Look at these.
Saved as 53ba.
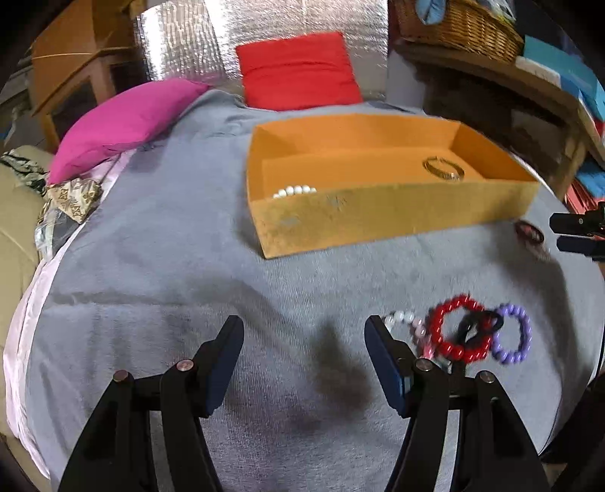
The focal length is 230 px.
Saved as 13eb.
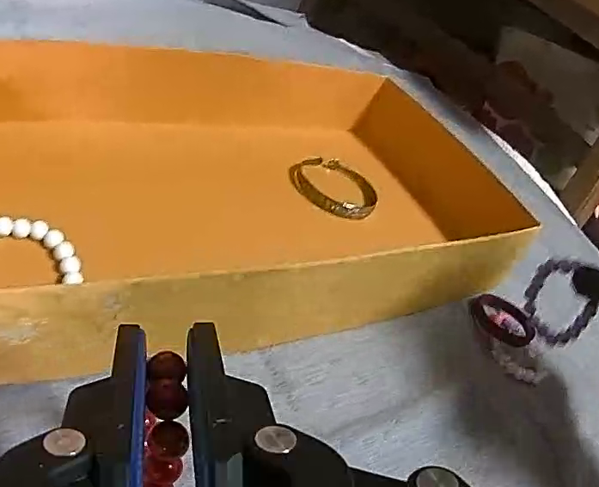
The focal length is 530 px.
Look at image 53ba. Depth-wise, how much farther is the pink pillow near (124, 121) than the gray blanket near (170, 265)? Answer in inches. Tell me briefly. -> by 2.3 inches
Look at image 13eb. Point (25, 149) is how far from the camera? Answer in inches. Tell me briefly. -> Estimated at 11.3 inches.
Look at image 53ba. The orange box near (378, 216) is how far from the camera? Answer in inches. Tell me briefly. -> I'd estimate 7.2 inches.
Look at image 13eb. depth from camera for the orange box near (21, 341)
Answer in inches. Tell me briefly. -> The orange box near (21, 341) sits about 6.6 inches away.
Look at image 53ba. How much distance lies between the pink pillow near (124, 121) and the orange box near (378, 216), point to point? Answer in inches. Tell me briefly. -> ~17.6 inches
